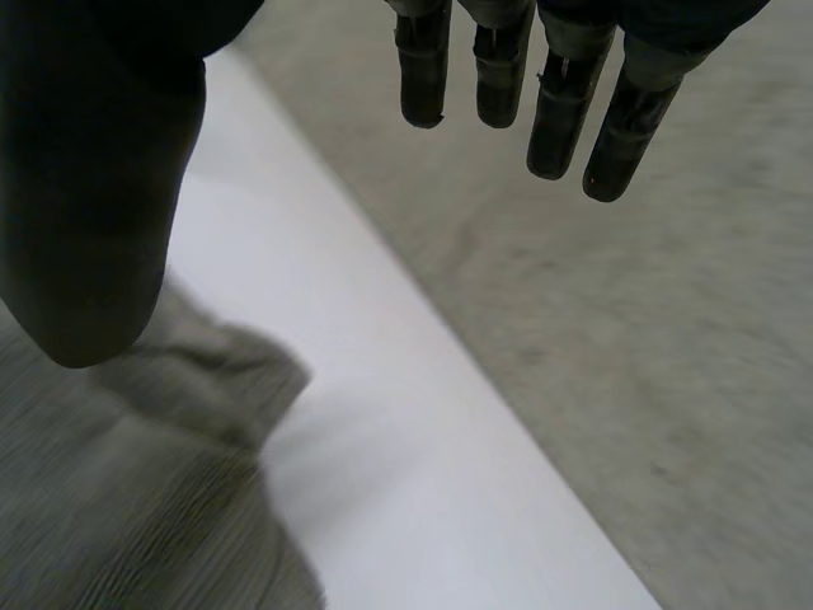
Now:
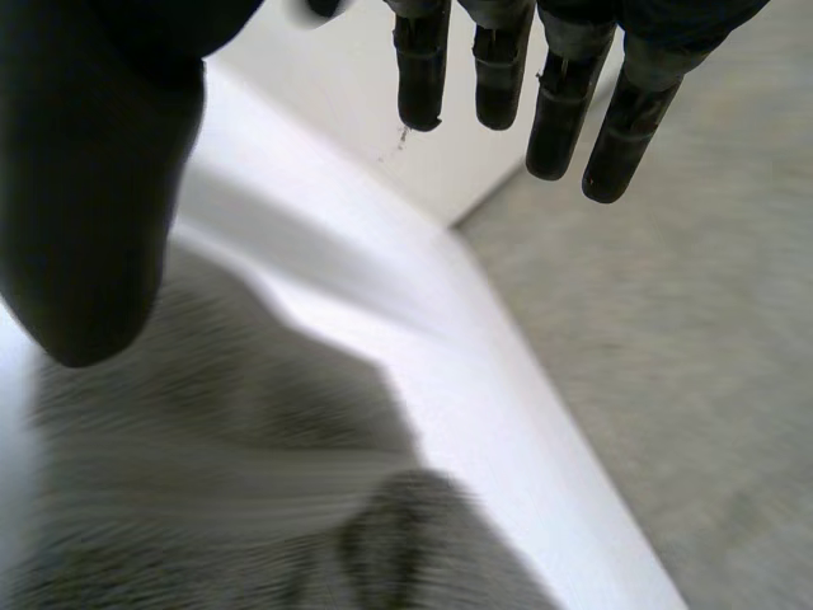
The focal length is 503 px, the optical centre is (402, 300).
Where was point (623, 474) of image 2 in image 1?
[390, 232]
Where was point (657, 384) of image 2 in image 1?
[405, 152]
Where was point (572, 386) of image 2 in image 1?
[346, 171]
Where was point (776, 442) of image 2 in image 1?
[484, 177]
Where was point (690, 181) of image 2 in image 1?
out of view
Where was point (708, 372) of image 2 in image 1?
[438, 133]
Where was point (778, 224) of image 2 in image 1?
out of view
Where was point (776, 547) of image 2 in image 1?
[486, 254]
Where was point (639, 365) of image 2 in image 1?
[392, 139]
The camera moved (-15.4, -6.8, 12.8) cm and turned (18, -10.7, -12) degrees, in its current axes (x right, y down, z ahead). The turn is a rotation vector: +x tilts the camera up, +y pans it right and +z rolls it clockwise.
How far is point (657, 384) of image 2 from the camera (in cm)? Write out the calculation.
Match in image 1: (405, 152)
Lens distortion: small
Without the rotation = (405, 152) rotated by (-18, 10.7, 12) degrees = (512, 326)
Shift in x = 512 − 657 = -145 px
Pixels from centre = 512 − 402 = 110 px
Depth = (focal length × move right − pixels from centre × move ahead) ÷ shift = (503 × (-15.4) − 110 × 12.8) ÷ (-145) = (-7746.2 − 1408) ÷ (-145) = -9154.2 ÷ (-145) = 63.1 cm
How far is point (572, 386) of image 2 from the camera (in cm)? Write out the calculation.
Match in image 1: (346, 171)
Lens distortion: small
Without the rotation = (346, 171) rotated by (-18, 10.7, 12) degrees = (451, 332)
Shift in x = 451 − 572 = -121 px
Pixels from centre = 451 − 402 = 49 px
Depth = (focal length × move right − pixels from centre × move ahead) ÷ shift = (503 × (-15.4) − 49 × 12.8) ÷ (-121) = (-7746.2 − 627.2) ÷ (-121) = -8373.4 ÷ (-121) = 69.2 cm
